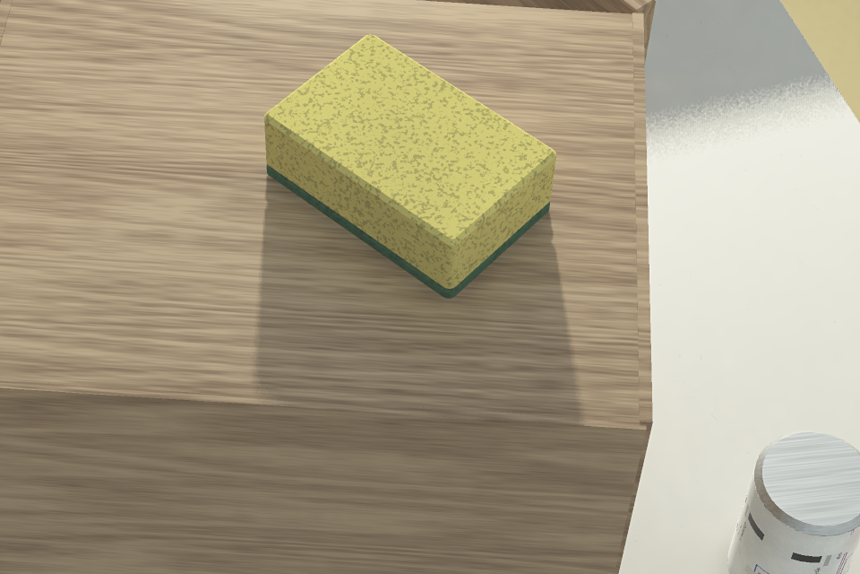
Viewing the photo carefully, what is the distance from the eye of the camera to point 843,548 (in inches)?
44.74

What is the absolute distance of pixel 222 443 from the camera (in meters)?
0.817

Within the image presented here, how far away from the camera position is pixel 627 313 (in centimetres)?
82.9

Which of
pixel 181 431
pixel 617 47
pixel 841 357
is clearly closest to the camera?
pixel 181 431

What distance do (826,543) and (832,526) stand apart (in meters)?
0.013

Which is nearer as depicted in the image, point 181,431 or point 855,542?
point 181,431

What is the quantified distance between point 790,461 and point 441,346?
15.74 inches

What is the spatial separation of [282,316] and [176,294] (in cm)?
4.8

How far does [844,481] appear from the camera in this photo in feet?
3.728

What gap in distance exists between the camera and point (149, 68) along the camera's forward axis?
910 mm

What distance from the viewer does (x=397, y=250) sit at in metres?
0.832

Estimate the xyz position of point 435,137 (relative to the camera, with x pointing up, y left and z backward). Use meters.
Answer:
(0.066, -0.003, -0.836)

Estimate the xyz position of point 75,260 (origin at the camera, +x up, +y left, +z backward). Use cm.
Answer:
(1.2, 15.6, -83.6)

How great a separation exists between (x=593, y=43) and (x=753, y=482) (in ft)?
1.101

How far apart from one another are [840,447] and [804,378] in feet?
0.561

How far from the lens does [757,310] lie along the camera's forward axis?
135.4 cm

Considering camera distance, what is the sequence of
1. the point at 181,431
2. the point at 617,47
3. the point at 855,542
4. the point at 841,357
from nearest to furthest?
the point at 181,431 < the point at 617,47 < the point at 855,542 < the point at 841,357

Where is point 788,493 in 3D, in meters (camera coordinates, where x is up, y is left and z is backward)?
(-0.123, -0.213, -1.129)

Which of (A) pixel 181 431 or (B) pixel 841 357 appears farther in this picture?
(B) pixel 841 357

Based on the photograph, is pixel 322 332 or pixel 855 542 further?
pixel 855 542

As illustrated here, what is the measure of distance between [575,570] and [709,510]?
38.3cm

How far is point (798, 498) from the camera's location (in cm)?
112.8

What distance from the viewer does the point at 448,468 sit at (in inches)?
32.39
